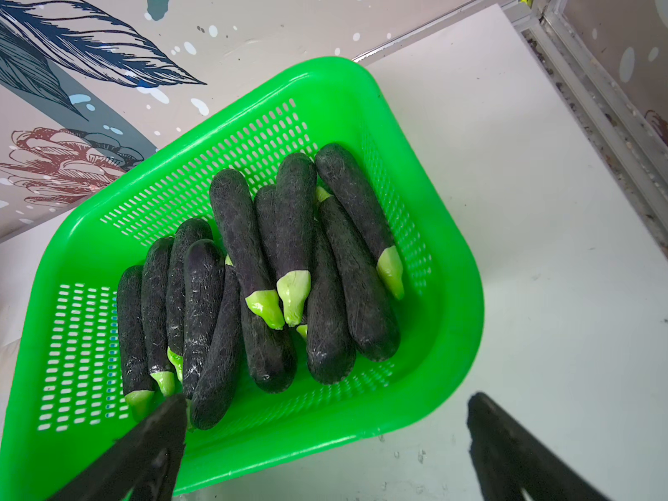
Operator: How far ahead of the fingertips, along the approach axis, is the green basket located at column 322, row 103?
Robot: 223 mm
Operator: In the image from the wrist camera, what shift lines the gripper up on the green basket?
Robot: 7 mm to the left, then 83 mm up
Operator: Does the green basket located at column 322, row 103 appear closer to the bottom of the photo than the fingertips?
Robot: no
